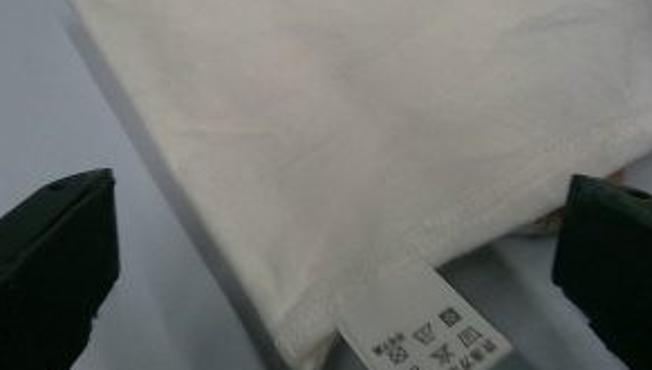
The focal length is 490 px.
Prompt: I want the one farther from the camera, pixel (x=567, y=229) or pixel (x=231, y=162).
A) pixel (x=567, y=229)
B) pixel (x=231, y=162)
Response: B

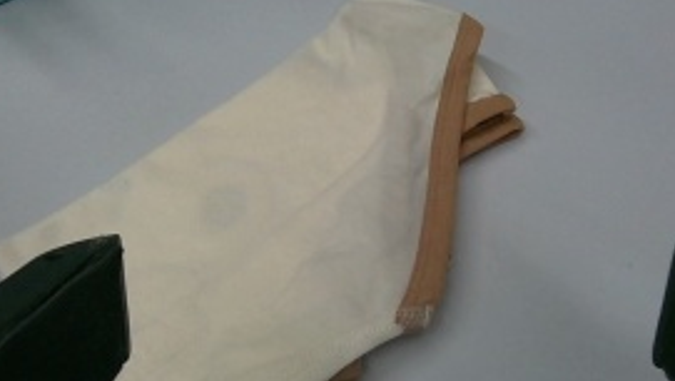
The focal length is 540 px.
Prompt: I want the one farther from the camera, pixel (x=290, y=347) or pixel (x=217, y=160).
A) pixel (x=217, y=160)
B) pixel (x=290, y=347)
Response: A

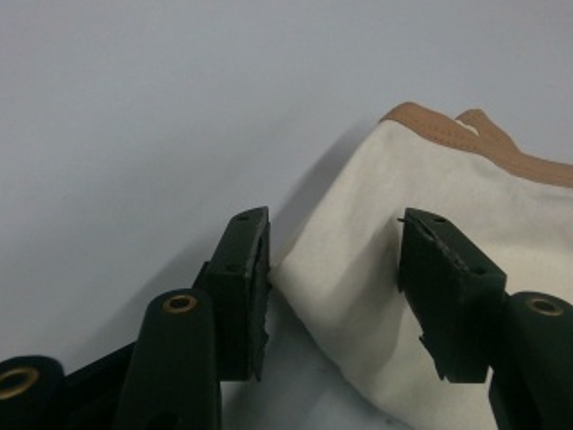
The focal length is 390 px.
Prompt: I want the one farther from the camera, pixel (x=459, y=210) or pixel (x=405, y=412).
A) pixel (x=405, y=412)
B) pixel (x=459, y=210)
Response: B

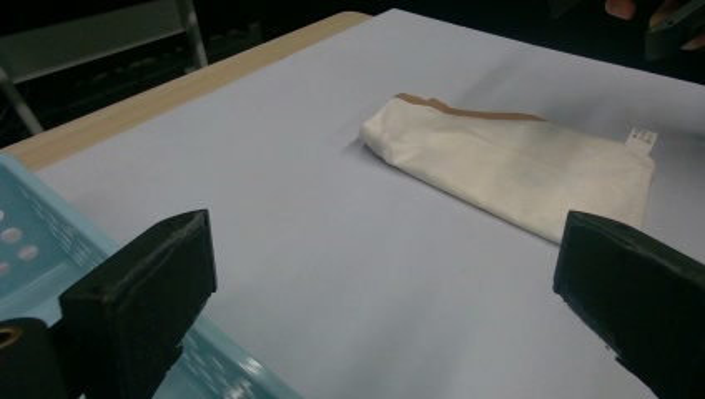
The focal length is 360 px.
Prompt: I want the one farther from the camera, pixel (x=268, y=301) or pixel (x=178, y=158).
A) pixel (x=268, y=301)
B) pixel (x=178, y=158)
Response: B

